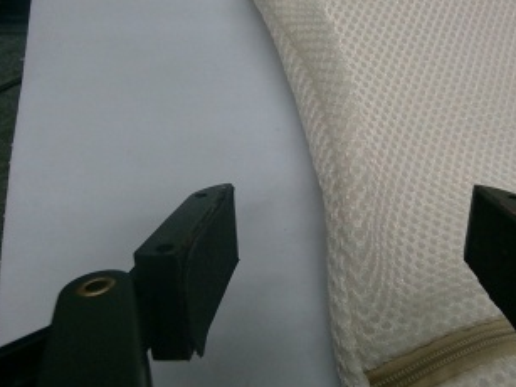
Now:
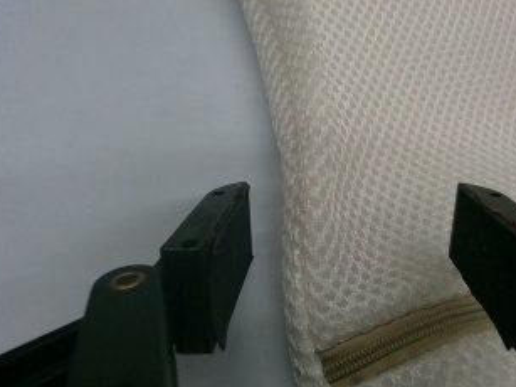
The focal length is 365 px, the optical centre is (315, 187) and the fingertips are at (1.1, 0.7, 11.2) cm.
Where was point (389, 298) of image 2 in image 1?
[427, 321]
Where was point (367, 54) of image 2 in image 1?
[394, 100]
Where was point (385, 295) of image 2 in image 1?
[424, 318]
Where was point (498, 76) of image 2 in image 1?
[512, 117]
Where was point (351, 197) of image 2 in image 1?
[387, 229]
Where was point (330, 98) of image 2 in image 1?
[364, 140]
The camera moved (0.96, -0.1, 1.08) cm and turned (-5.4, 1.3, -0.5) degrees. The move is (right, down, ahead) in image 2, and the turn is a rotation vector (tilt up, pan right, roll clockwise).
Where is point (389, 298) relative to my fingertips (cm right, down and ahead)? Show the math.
Match in image 1: (427, 321)
Lens distortion: small
Without the rotation = (427, 321) rotated by (5.4, -1.3, 0.5) degrees = (414, 283)
Shift in x = 414 − 389 = 25 px
Pixels from centre = 414 − 315 = 99 px
Depth = (focal length × move right − pixels from centre × move ahead) / shift = (365 × 0.96 − 99 × 1.08) / 25 = (350.4 − 106.92) / 25 = 243.48 / 25 = 9.7 cm
Right of the camera = (x − centre x) × depth / focal length = (389 − 315) × 9.7 / 365 = 2.0 cm
Down from the camera = (y − centre y) × depth / focal length = (298 − 187) × 9.7 / 365 = 2.9 cm
From the fingertips = (right, down, depth) − fingertips = (2.0, 2.9, 9.7) − (1.1, 0.7, 11.2) = (0.9, 2.2, -1.5) cm
Between the fingers? maybe
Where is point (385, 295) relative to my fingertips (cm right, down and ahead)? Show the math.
Match in image 1: (424, 318)
Lens distortion: small
Without the rotation = (424, 318) rotated by (5.4, -1.3, 0.5) degrees = (411, 281)
Shift in x = 411 − 385 = 26 px
Pixels from centre = 411 − 315 = 96 px
Depth = (focal length × move right − pixels from centre × move ahead) / shift = (365 × 0.96 − 96 × 1.08) / 26 = (350.4 − 103.68) / 26 = 246.72 / 26 = 9.5 cm
Right of the camera = (x − centre x) × depth / focal length = (385 − 315) × 9.5 / 365 = 1.8 cm
Down from the camera = (y − centre y) × depth / focal length = (295 − 187) × 9.5 / 365 = 2.8 cm
From the fingertips = (right, down, depth) − fingertips = (1.8, 2.8, 9.5) − (1.1, 0.7, 11.2) = (0.7, 2.1, -1.7) cm
Between the fingers? maybe
